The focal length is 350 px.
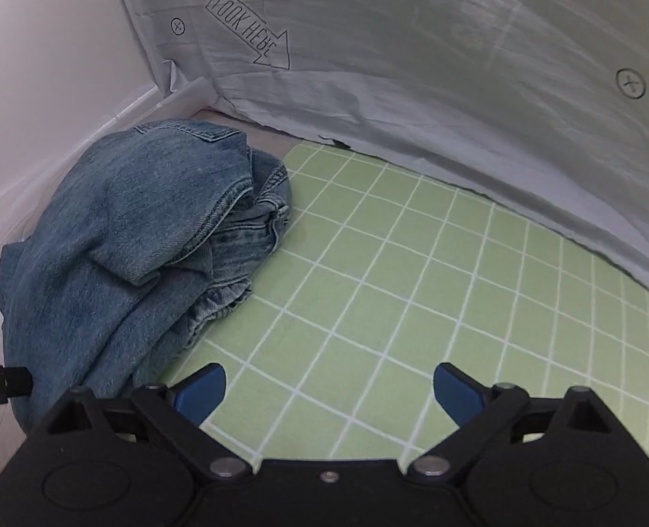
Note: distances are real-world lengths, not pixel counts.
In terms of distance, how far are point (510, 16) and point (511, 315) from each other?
0.24 metres

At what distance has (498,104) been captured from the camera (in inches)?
10.30

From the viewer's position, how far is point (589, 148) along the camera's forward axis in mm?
232

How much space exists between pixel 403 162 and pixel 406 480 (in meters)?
0.32

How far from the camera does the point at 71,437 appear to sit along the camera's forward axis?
0.169 ft

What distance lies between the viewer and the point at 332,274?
0.26 m

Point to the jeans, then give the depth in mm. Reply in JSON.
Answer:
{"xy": [129, 246], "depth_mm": 178}

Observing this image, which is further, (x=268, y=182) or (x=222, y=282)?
(x=268, y=182)

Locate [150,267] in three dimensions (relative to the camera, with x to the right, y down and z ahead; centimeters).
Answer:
(-9.8, 0.1, 17.9)

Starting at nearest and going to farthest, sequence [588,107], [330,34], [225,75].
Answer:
[588,107] → [330,34] → [225,75]

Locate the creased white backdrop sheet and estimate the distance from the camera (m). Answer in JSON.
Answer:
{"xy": [418, 73], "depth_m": 0.285}

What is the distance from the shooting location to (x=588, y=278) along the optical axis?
24.3cm

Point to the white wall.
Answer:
(35, 73)

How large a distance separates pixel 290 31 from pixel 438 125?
18.7 cm

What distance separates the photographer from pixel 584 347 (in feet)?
0.67

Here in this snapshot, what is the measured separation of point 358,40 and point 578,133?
0.22 meters

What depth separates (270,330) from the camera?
228 millimetres

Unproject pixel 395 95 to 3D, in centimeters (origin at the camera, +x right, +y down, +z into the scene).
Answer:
(7.0, -17.0, 31.7)

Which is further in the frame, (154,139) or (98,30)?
(98,30)

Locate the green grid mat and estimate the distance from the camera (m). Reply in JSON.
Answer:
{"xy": [395, 283], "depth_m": 0.248}

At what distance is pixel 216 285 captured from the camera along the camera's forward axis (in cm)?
22.4
